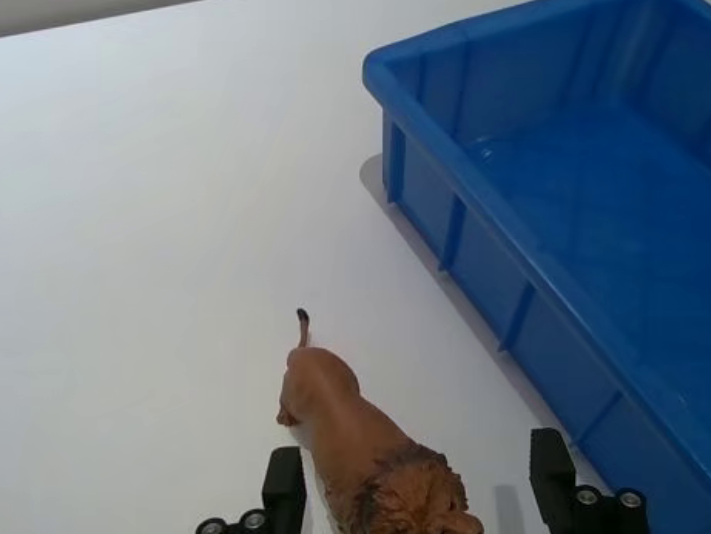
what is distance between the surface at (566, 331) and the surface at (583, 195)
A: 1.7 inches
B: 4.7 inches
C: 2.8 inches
B
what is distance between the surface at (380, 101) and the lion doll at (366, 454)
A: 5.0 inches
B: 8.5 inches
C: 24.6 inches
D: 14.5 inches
A
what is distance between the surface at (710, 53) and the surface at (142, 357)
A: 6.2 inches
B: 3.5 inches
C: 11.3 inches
C
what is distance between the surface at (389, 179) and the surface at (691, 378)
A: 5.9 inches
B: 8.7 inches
A
